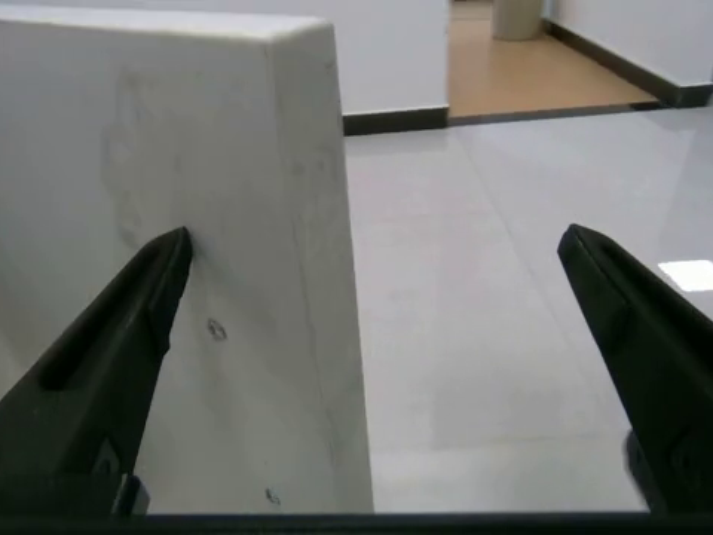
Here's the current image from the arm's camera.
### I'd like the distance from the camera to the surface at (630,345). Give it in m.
0.095

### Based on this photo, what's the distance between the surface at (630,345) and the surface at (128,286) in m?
0.099

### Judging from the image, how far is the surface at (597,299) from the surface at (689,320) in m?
0.017

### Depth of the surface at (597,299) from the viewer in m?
0.105

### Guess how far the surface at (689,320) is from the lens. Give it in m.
0.093

